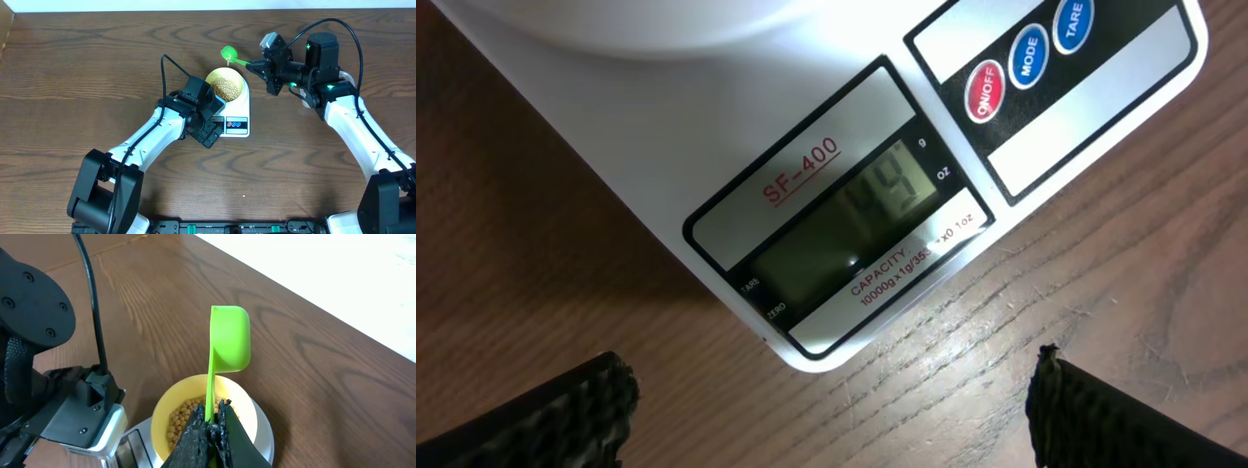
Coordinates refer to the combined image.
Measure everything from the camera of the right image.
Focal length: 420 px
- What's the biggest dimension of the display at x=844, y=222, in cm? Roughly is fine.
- About 5 centimeters.
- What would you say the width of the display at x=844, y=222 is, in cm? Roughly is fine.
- 2 centimeters wide.
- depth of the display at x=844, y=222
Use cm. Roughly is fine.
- Estimated at 11 centimeters.
